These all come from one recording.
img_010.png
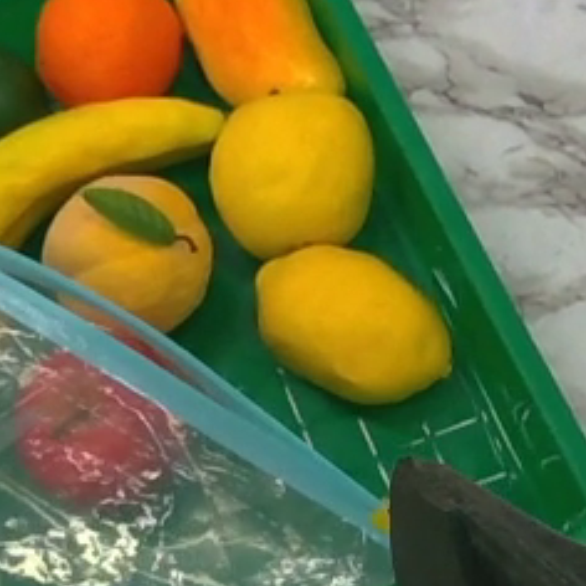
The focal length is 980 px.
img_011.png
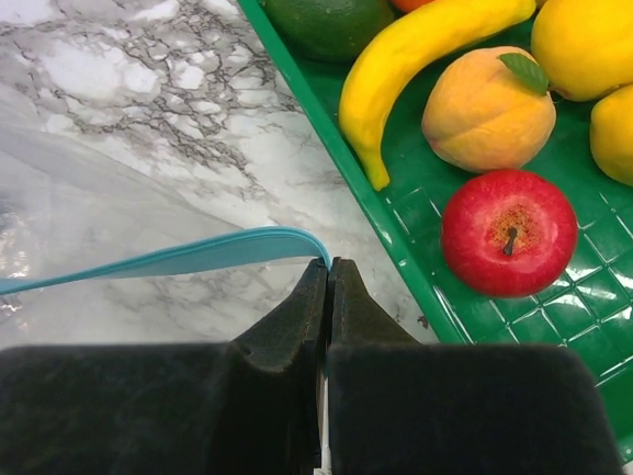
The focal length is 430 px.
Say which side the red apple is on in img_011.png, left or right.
right
